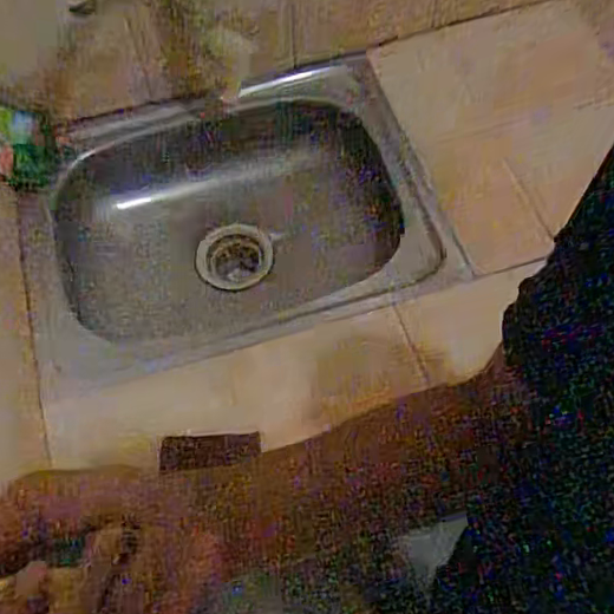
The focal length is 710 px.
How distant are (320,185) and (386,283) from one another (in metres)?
0.23

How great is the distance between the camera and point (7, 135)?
2.784 ft

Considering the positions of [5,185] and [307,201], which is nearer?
[5,185]

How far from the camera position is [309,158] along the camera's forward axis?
0.95 meters

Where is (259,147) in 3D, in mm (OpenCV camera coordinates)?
(-63, -211, 945)

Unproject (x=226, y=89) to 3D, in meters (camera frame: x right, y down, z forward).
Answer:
(-0.104, -0.278, 0.918)

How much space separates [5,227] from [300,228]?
15.14 inches

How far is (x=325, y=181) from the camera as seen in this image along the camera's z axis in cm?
96.1

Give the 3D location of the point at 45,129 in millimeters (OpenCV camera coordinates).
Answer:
(-318, -216, 866)

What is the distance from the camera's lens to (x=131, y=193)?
0.94m

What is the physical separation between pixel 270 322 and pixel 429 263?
0.611 ft

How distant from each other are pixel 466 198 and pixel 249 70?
0.32 meters

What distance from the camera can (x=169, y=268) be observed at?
37.95 inches

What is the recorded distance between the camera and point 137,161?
3.066ft

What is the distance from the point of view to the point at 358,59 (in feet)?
3.04

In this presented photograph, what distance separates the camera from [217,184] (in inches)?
37.93

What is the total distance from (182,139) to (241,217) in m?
0.13

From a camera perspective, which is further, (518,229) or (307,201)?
(307,201)

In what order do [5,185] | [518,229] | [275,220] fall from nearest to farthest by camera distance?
[518,229] → [5,185] → [275,220]

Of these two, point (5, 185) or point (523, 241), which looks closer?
point (523, 241)

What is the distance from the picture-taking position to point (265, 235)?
0.97 meters

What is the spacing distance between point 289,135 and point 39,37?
31.8 cm

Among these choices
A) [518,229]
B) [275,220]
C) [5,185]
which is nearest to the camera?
[518,229]
